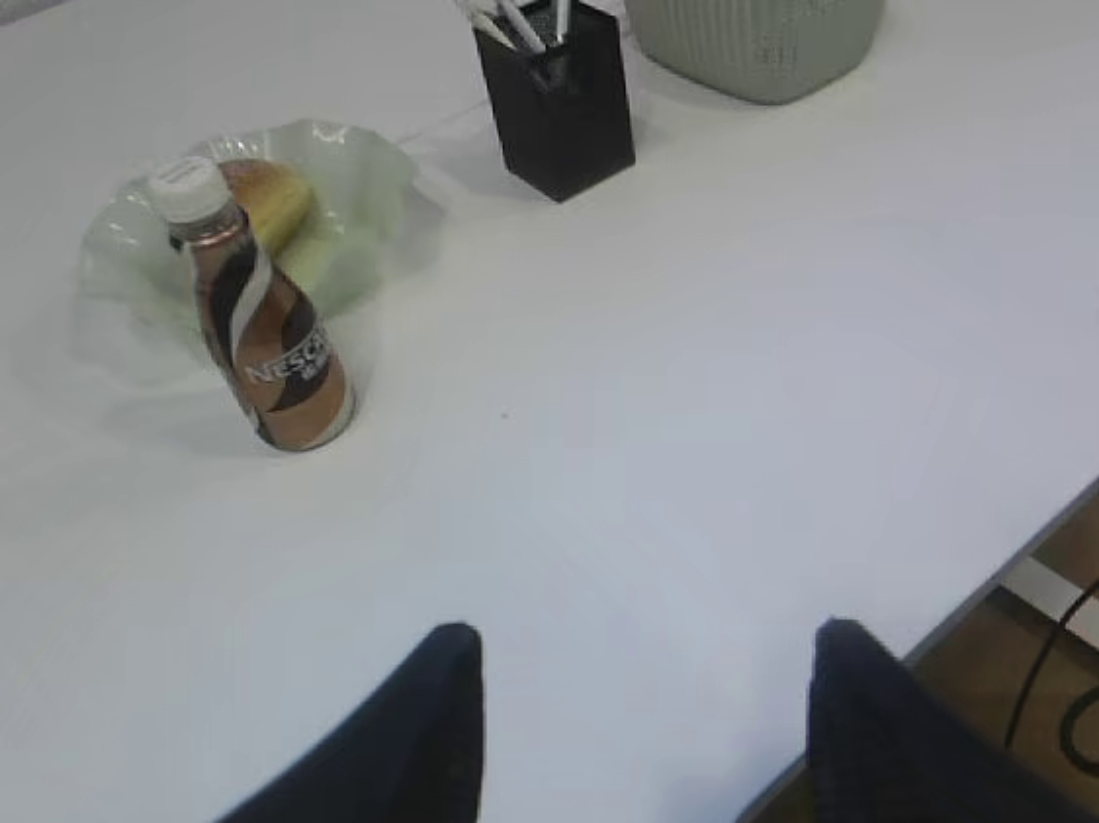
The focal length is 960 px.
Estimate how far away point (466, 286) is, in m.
0.631
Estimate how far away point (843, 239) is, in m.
0.613
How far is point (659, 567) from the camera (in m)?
0.460
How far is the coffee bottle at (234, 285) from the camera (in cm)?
49.8
